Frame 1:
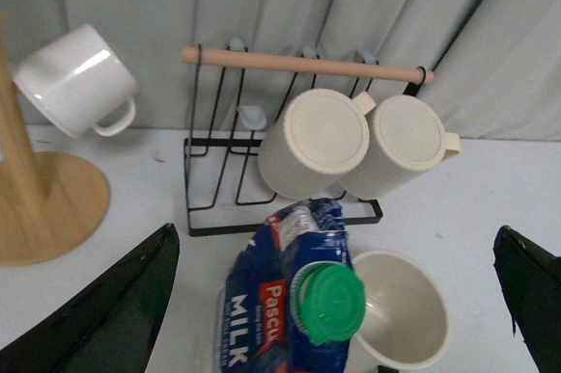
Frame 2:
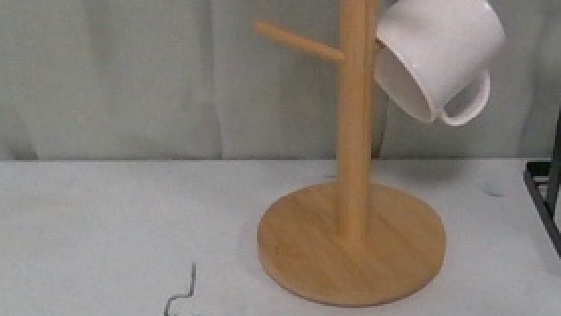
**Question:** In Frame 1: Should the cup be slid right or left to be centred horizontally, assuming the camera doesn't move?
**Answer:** Right.

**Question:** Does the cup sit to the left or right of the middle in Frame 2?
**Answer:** Right.

